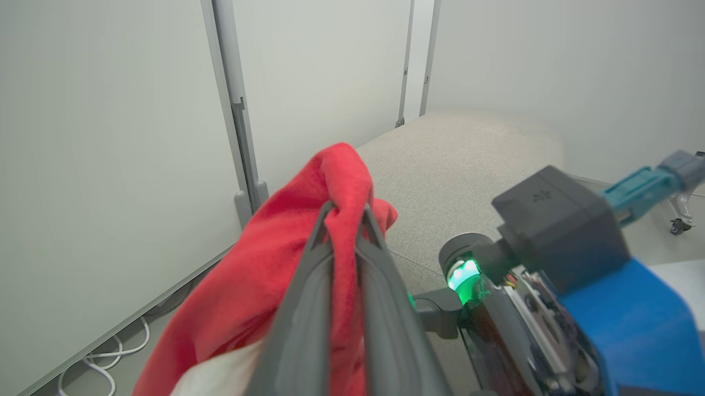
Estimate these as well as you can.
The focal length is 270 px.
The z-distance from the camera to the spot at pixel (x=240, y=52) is 0.666 meters.
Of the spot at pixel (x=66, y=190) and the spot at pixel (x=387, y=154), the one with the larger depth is the spot at pixel (x=387, y=154).
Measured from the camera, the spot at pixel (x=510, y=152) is 0.730 meters away.
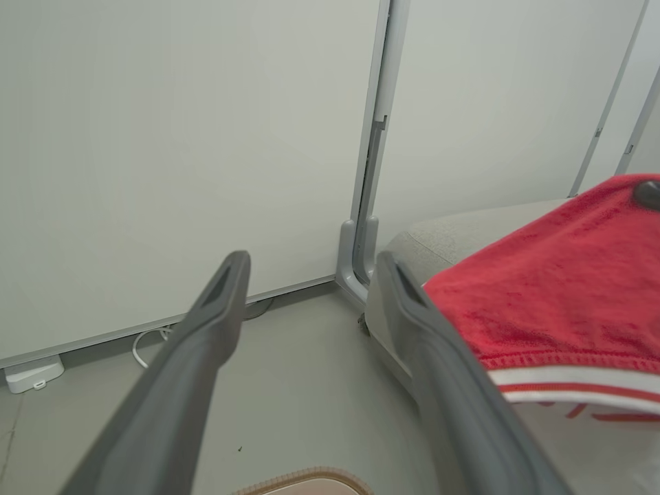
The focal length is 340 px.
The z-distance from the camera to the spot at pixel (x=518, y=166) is 1.087 meters.
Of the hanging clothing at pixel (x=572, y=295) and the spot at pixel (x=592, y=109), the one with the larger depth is the spot at pixel (x=592, y=109).
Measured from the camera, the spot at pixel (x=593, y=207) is 0.155 meters away.
